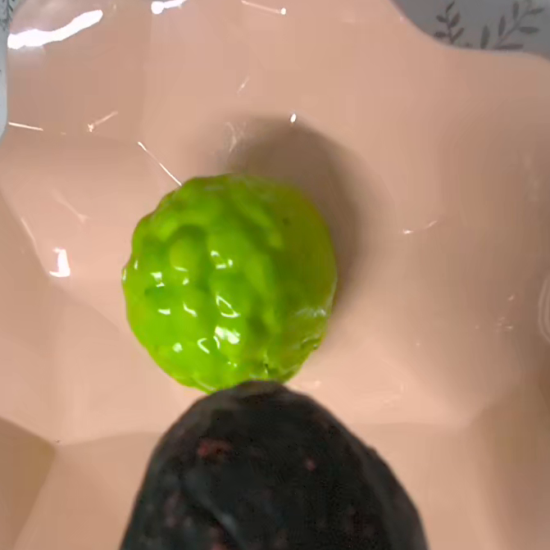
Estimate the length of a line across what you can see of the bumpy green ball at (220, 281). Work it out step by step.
Actual size ~ 7.0 cm
Edge pixels: (125, 296), (335, 265)
Size in pixels = sqrt((335 - 125)**2 + (296 - 265)**2) = 212 px
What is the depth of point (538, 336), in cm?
15.8
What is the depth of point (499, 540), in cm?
16.0
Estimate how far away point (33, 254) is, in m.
0.234
